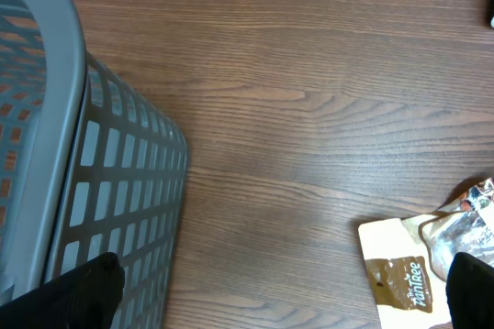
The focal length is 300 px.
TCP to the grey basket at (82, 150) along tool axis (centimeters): 8
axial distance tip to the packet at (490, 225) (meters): 0.20
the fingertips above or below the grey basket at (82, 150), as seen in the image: below
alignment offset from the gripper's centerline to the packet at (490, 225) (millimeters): 249 to the right / 134 down
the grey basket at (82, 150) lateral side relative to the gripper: left
